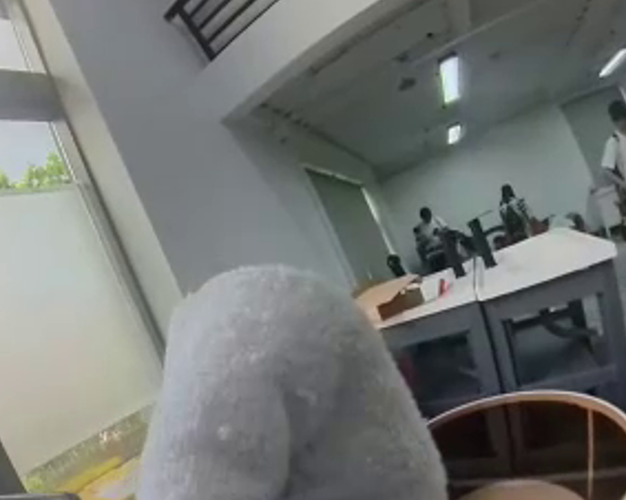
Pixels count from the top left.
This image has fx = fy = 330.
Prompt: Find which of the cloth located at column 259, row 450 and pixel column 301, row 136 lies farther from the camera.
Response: Pixel column 301, row 136.

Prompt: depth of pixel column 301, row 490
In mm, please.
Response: 85 mm.

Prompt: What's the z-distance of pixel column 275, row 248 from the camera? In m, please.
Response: 2.441 m.

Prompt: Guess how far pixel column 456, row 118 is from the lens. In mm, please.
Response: 5415 mm.

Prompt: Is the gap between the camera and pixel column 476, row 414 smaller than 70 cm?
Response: No.

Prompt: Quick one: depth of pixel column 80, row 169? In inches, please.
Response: 61.1 in.

